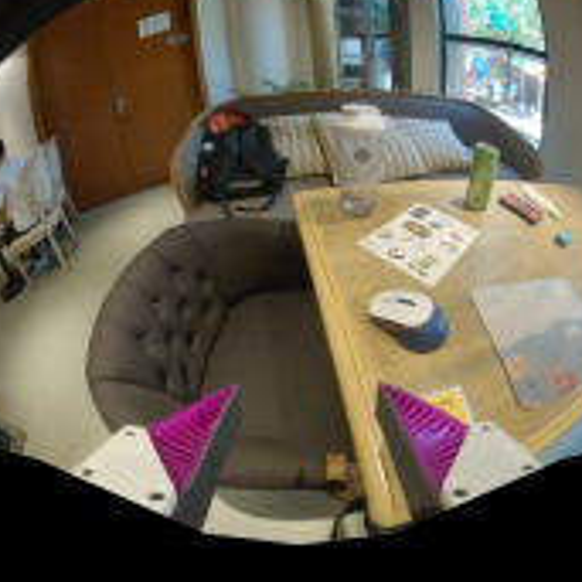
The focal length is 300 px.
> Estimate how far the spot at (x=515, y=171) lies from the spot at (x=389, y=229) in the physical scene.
approx. 1321 millimetres
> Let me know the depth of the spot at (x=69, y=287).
approx. 1762 millimetres
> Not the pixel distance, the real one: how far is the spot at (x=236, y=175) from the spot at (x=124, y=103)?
approx. 2187 millimetres
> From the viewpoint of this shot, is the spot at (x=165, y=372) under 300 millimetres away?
no
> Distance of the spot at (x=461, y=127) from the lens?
approx. 1333 millimetres
